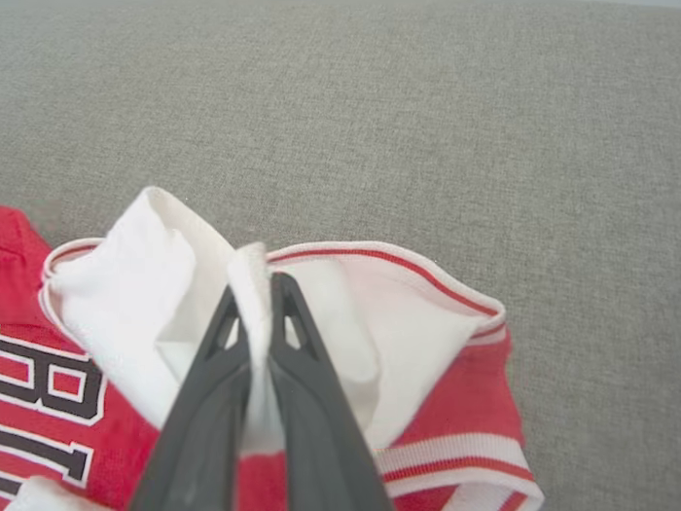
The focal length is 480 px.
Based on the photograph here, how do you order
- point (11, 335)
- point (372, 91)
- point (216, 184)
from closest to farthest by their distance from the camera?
point (11, 335) → point (216, 184) → point (372, 91)

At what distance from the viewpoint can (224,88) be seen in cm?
26.6

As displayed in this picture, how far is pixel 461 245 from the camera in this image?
200mm

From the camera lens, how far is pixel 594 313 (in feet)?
0.60

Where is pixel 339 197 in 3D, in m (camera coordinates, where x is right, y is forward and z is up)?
(-0.001, 0.216, 0.026)

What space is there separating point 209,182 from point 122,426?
0.382ft

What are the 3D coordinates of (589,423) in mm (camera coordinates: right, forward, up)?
(79, 166, -54)

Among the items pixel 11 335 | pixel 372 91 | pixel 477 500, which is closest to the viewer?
pixel 477 500

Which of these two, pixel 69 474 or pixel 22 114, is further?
pixel 22 114

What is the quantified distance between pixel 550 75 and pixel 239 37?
18.5 centimetres

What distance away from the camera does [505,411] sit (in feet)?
0.54

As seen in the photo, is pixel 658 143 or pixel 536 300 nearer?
pixel 536 300

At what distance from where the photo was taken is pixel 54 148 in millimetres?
246

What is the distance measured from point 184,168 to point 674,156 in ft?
0.73

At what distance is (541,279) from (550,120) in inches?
3.53

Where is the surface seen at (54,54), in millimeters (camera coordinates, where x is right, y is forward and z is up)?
(-199, 305, 141)

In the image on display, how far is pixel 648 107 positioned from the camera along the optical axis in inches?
9.50

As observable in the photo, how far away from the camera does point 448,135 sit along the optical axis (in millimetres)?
234

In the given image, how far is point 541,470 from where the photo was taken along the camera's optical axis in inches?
6.32

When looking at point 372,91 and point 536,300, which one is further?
point 372,91

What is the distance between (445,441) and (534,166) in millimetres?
128

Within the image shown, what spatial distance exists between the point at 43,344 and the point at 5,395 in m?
0.02

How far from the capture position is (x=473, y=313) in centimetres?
15.2
